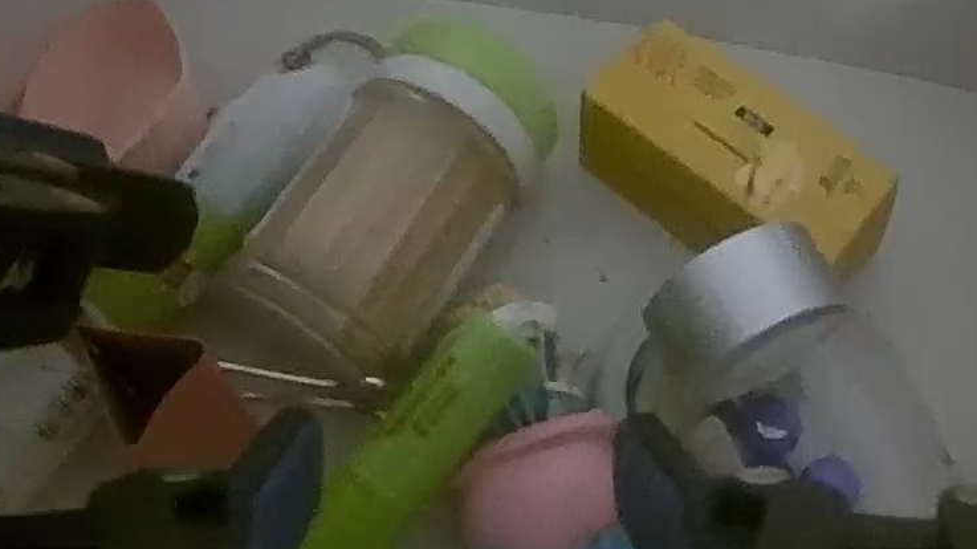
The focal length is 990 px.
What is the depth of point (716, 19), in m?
0.264
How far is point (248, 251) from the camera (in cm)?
20.4
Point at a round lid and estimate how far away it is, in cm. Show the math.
Pixel: (452, 43)
Opposite edges: (415, 22), (557, 123)
Size in pixels = sqrt((557 - 415)^2 + (123 - 22)^2) = 174 px
True size ≈ 4.0 cm
Depth = focal length * true size / size in pixels = 990 * 4.0 / 174 = 22.8 cm
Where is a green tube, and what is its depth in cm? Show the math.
Pixel: (444, 409)
Opposite edges: (349, 460), (415, 514)
Size in pixels = sqrt((415 - 349)^2 + (514 - 460)^2) = 85 px
True size ≈ 1.6 cm
Depth = focal length * true size / size in pixels = 990 * 1.6 / 85 = 18.6 cm
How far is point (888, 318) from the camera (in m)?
0.225
